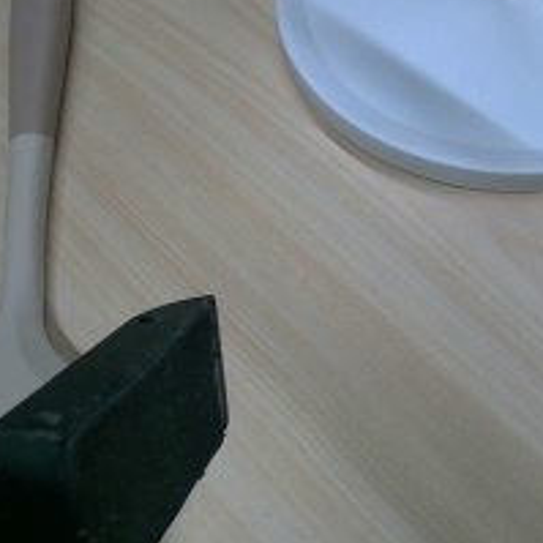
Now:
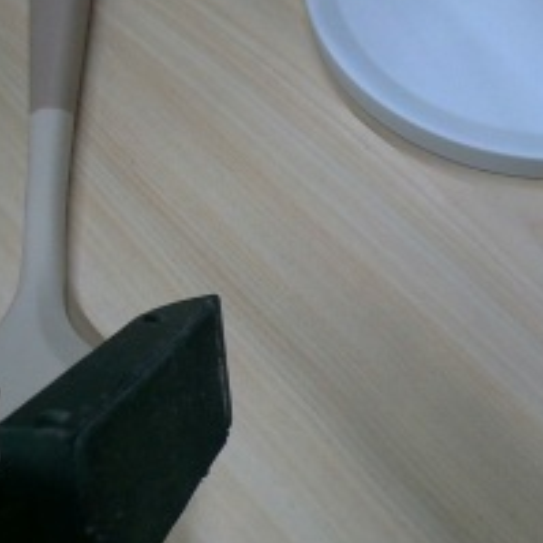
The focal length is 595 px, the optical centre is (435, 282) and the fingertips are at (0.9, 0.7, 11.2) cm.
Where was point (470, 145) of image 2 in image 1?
[438, 162]
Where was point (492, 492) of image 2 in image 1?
[462, 496]
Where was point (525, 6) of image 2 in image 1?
[489, 27]
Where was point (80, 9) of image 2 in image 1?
[59, 38]
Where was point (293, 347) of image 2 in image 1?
[268, 360]
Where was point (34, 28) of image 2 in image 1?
[14, 57]
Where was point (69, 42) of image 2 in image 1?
[48, 70]
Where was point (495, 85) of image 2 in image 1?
[461, 103]
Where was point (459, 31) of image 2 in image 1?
[427, 52]
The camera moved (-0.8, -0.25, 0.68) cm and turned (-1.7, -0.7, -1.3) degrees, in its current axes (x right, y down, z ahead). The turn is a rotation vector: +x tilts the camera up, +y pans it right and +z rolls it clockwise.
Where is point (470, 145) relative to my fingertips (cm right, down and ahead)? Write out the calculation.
Same point in image 1: (438, 162)
Lens distortion: small
Corrected for the turn = (438, 162) rotated by (1.7, 0.7, 1.3) degrees = (448, 144)
Parallax in x = 448 - 470 = -22 px
Pixels from centre = 448 - 435 = 13 px
Depth = (focal length × move right - pixels from centre × move ahead) / parallax = (595 × (-0.8) - 13 × 0.68) / (-22) = (-476 - 8.84) / (-22) = -484.84 / (-22) = 22.0 cm
Right of the camera = (x - centre x) × depth / focal length = (470 - 435) × 22.0 / 595 = 1.3 cm
Down from the camera = (y - centre y) × depth / focal length = (145 - 282) × 22.0 / 595 = -5.1 cm
From the fingertips = (right, down, depth) - fingertips = (1.3, -5.1, 22.0) - (0.9, 0.7, 11.2) = (0.4, -5.8, 10.8) cm
Would the fingertips close on that exact spot? no
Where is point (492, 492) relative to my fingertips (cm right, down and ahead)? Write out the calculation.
Same point in image 1: (462, 496)
Lens distortion: small
Corrected for the turn = (462, 496) rotated by (1.7, 0.7, 1.3) degrees = (464, 477)
Parallax in x = 464 - 492 = -28 px
Pixels from centre = 464 - 435 = 29 px
Depth = (focal length × move right - pixels from centre × move ahead) / parallax = (595 × (-0.8) - 29 × 0.68) / (-28) = (-476 - 19.72) / (-28) = -495.72 / (-28) = 17.7 cm
Right of the camera = (x - centre x) × depth / focal length = (492 - 435) × 17.7 / 595 = 1.7 cm
Down from the camera = (y - centre y) × depth / focal length = (492 - 282) × 17.7 / 595 = 6.2 cm
From the fingertips = (right, down, depth) - fingertips = (1.7, 6.2, 17.7) - (0.9, 0.7, 11.2) = (0.8, 5.5, 6.5) cm
Would the fingertips close on that exact spot? no
